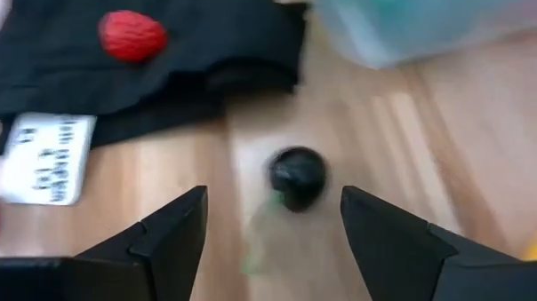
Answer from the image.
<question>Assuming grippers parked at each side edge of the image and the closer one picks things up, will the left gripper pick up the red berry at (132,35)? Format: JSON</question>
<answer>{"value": "yes"}</answer>
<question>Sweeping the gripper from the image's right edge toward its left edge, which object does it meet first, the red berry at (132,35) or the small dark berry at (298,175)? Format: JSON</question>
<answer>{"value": "the small dark berry"}</answer>
